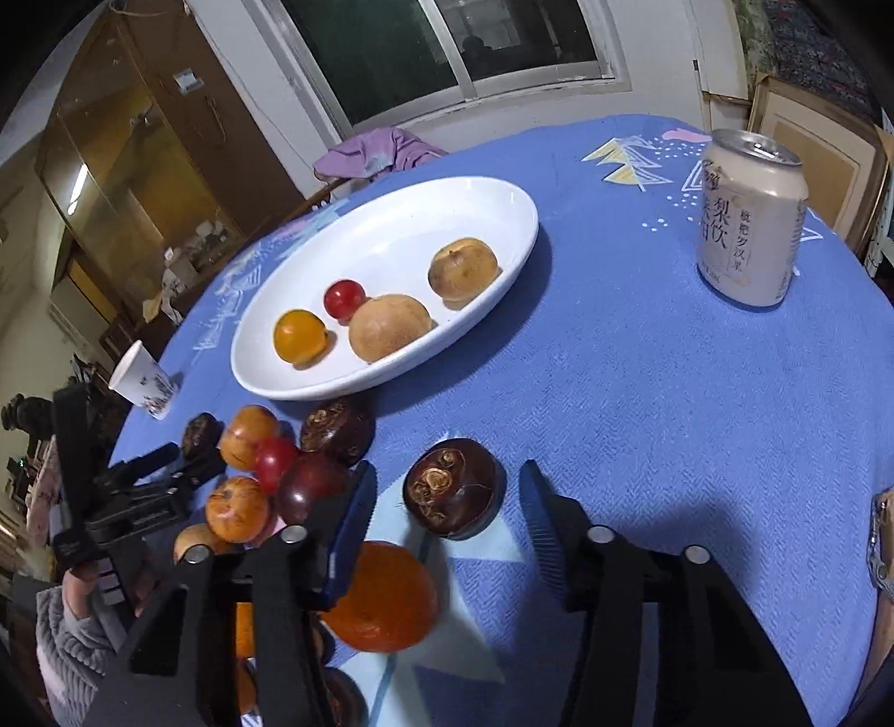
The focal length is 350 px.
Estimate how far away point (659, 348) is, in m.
0.150
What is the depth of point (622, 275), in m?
0.187
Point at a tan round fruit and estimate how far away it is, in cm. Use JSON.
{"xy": [392, 321], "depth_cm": 17.3}
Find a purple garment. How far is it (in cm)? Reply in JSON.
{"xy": [377, 152], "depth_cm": 86.0}
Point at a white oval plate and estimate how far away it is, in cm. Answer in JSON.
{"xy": [383, 246], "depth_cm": 30.9}
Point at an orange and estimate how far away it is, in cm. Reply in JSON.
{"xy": [386, 612], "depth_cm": 9.3}
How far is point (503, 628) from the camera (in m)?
0.104
